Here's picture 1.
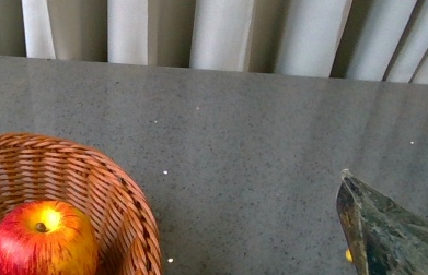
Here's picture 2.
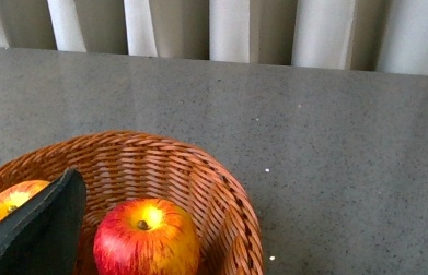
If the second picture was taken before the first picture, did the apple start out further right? yes
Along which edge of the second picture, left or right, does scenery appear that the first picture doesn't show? left
